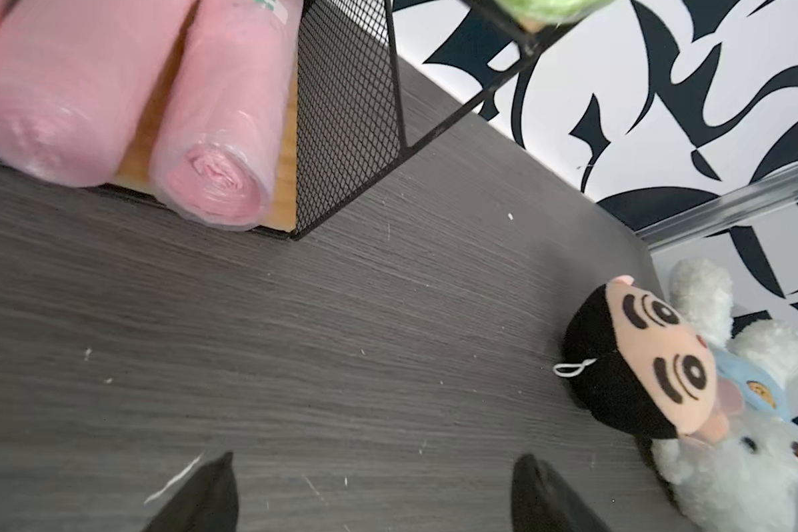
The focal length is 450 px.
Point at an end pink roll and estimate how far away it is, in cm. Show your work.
Location: (214, 161)
Endpoints: (178, 72), (289, 91)
Apparent size = √((289 - 178)² + (91 - 72)²) = 113 px
Real size ≈ 4.7 cm
Distance from the camera = focal length × real size / apparent size = 450 × 4.7 / 113 = 18.7 cm
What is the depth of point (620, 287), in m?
0.39
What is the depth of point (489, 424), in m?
0.31
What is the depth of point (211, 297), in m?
0.21
